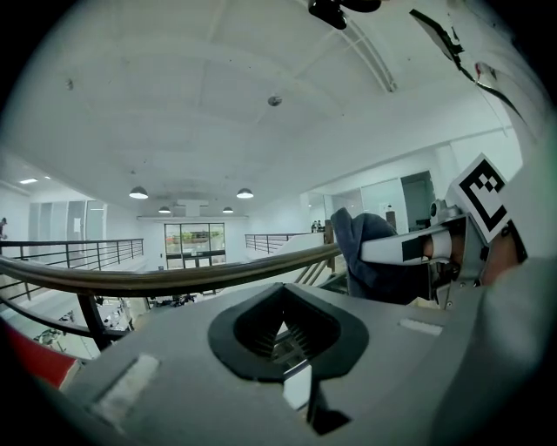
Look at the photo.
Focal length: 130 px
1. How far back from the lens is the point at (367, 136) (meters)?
1.982 meters
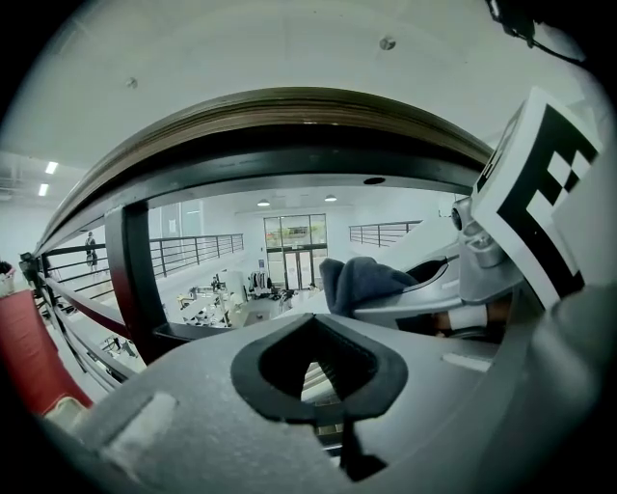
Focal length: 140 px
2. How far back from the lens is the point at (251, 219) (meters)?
7.503 meters
